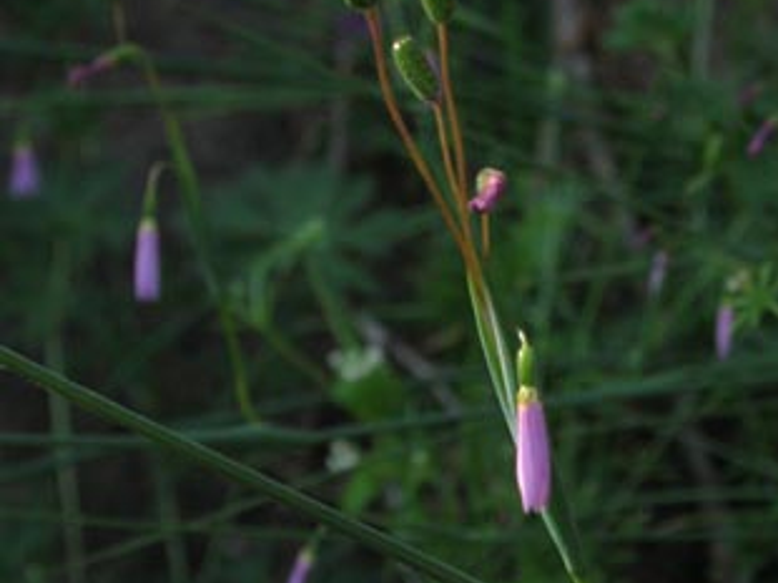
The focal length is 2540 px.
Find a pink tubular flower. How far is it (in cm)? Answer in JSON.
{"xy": [533, 451], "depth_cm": 26.1}
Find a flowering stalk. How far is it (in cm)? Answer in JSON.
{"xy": [478, 280], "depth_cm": 26.6}
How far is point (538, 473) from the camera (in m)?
0.261
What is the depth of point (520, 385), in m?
0.266
